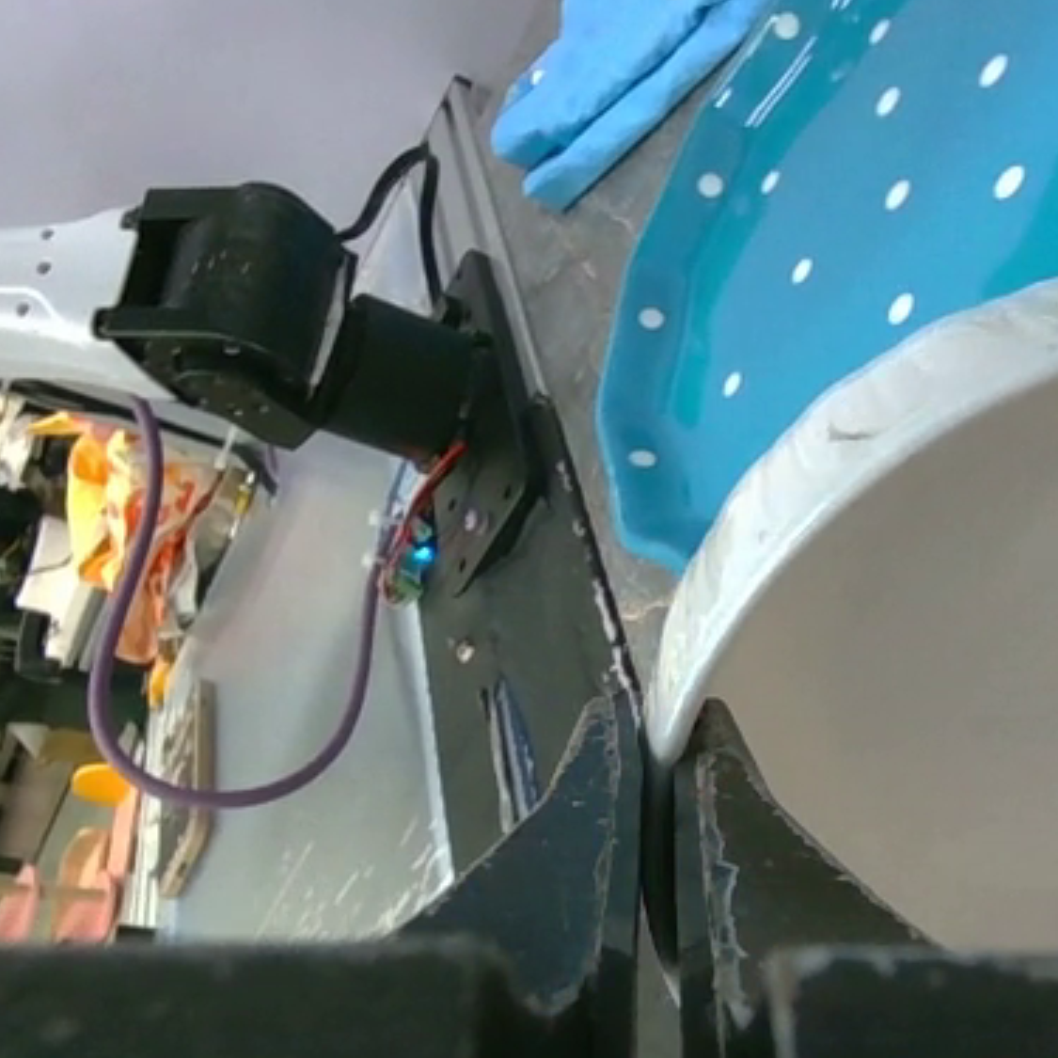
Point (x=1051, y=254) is 0.031 metres above the tabletop.
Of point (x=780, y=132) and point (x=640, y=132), point (x=640, y=132) is lower.
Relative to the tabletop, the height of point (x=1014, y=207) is 0.030 metres.
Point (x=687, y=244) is 0.033 metres above the tabletop.
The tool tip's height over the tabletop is 0.110 metres.
